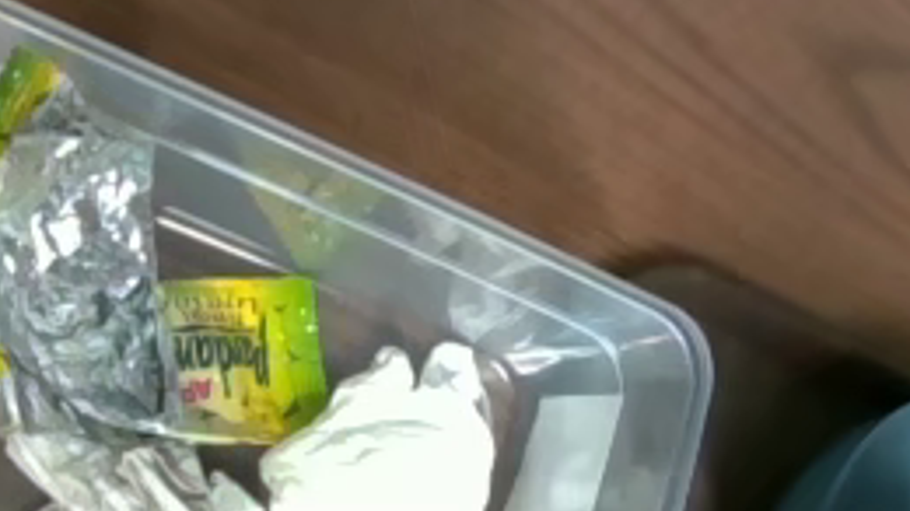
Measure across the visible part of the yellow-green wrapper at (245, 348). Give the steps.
Physical size: about 5.3 cm
Edges: (237, 279), (257, 442)
Apparent size = sqrt((257 - 237)^2 + (442 - 279)^2) = 164 px
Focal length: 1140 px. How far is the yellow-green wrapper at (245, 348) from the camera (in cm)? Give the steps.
Depth = focal length * physical size / apparent size = 1140 * 5.3 / 164 = 36.8 cm
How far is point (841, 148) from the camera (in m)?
0.476
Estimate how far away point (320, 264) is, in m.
0.369
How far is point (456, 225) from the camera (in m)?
0.297
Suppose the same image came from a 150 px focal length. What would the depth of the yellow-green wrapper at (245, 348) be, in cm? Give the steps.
Depth = focal length * physical size / apparent size = 150 * 5.3 / 164 = 4.8 cm
